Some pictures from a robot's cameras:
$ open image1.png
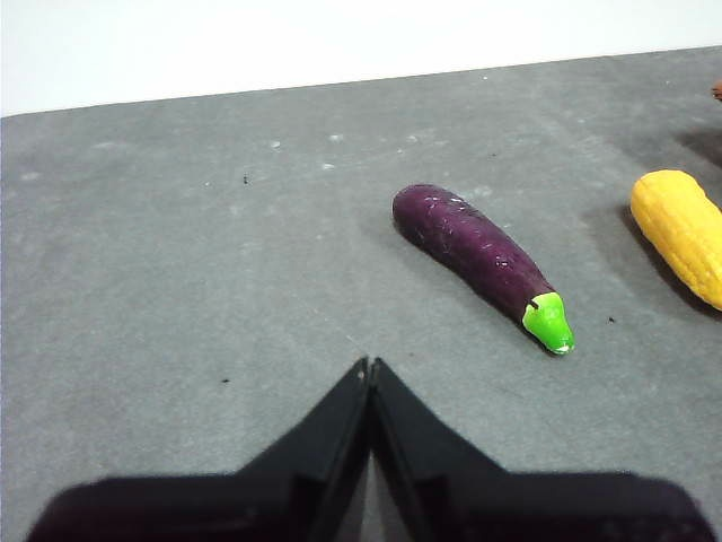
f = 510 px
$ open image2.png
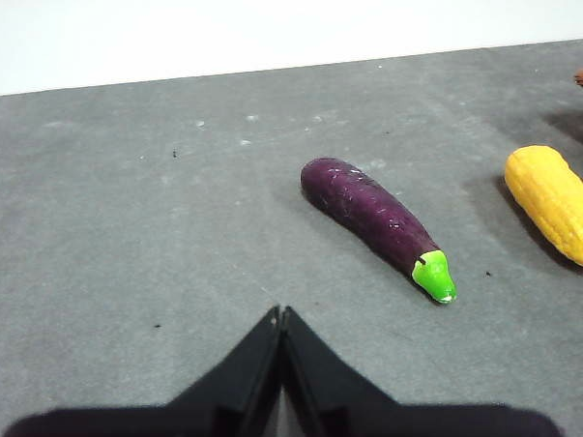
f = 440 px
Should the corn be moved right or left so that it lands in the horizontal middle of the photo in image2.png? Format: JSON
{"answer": "left"}

